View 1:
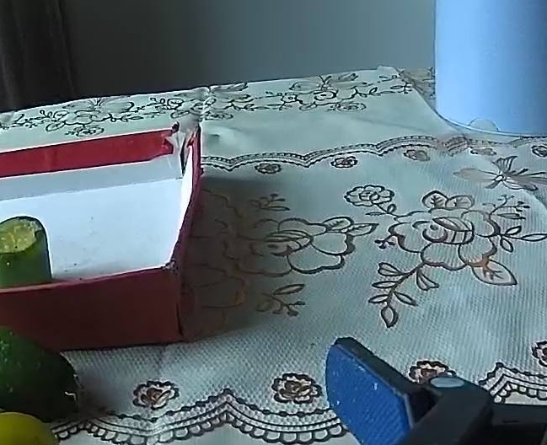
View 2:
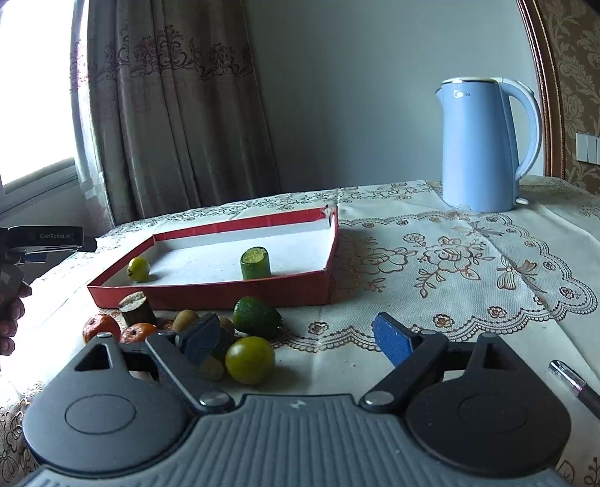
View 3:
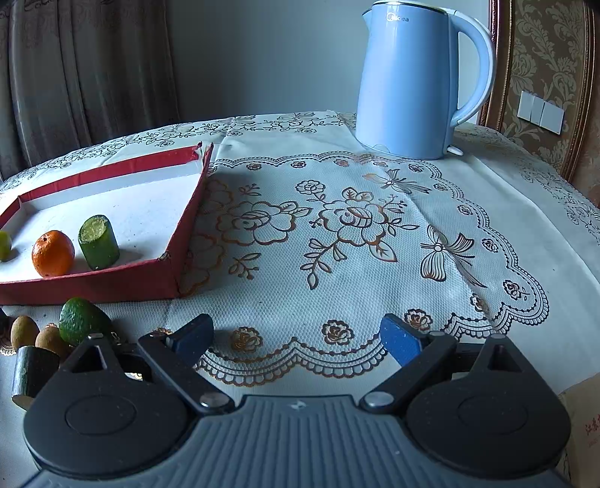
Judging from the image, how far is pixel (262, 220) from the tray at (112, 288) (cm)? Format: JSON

{"estimate_cm": 13.2}

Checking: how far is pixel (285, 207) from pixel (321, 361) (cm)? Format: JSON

{"estimate_cm": 14.8}

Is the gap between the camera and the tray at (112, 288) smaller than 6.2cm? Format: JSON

{"estimate": false}

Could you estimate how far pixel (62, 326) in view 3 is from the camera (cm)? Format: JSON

{"estimate_cm": 11.9}

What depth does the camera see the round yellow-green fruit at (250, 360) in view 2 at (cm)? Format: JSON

{"estimate_cm": 16.8}

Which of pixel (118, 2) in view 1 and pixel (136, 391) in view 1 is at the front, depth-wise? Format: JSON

{"estimate": "pixel (136, 391) in view 1"}

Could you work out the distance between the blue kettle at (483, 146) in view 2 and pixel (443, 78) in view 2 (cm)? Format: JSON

{"estimate_cm": 64.3}

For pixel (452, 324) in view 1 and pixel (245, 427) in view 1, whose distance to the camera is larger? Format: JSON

{"estimate": "pixel (452, 324) in view 1"}

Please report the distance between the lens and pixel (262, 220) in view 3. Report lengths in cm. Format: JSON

{"estimate_cm": 23.4}

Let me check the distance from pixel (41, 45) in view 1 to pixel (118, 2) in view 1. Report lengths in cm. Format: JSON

{"estimate_cm": 21.4}

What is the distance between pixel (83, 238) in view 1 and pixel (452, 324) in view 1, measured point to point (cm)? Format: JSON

{"estimate_cm": 20.6}

